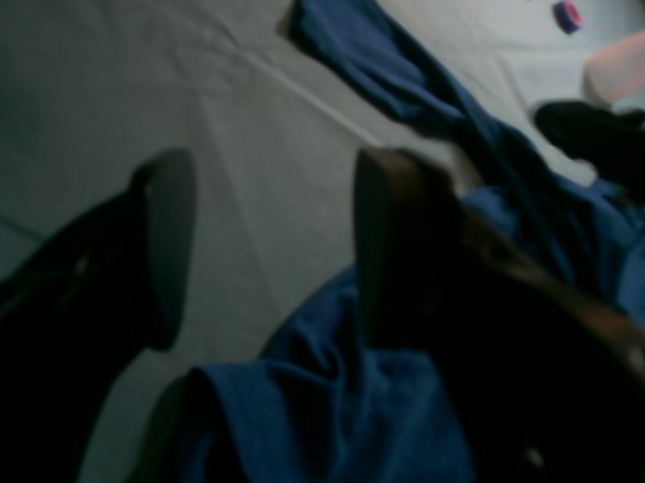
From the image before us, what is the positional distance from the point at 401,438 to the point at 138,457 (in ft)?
0.442

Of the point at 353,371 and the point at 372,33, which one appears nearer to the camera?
the point at 353,371

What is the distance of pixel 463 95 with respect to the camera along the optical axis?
42.3cm

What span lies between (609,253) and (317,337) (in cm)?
36.9

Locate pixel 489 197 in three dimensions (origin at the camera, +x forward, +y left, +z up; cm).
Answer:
(40.2, -13.8, 3.7)

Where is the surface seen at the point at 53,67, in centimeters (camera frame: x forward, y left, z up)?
(20.6, 12.5, 8.1)

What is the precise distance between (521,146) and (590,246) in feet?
0.387

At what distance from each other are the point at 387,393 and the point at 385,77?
0.241 m

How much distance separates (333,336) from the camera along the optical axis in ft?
0.838

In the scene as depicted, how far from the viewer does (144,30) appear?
24.2 cm

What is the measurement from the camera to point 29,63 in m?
0.199

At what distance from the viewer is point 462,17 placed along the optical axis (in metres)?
0.498

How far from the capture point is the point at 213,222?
239 mm

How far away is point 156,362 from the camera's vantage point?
0.202 meters

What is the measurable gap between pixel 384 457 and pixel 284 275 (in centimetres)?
10.6

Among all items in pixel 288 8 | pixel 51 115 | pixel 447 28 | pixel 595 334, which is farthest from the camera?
pixel 447 28

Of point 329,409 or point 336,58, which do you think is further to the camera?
point 336,58

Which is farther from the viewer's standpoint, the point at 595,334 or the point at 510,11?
the point at 510,11

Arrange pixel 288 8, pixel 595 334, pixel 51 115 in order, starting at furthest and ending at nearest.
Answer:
pixel 288 8 > pixel 51 115 > pixel 595 334

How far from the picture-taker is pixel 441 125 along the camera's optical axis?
0.409m

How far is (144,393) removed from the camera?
195 mm

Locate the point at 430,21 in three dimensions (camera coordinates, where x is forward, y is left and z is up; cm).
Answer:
(45.1, -10.4, 21.3)

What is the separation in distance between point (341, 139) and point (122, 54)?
0.150m
